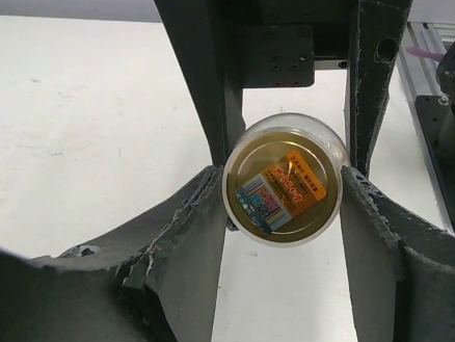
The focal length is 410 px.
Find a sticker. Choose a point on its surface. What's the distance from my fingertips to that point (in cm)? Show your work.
Where the fingertips would meet: pixel (283, 177), depth: about 14.9 cm
Sticker: pixel (286, 188), depth: about 13.3 cm
Forward = object depth - fingertip depth = 13.3 - 14.9 = -1.6 cm
Right of the fingertips: about 0.1 cm
Down from the fingertips: about 0.2 cm
Distance = sqrt(forward^2 + right^2 + down^2) = sqrt((-1.6)^2 + 0.1^2 + 0.2^2) = 1.6 cm
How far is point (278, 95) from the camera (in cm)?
54.0
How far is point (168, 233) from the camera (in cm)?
8.5
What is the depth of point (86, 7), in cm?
69.0
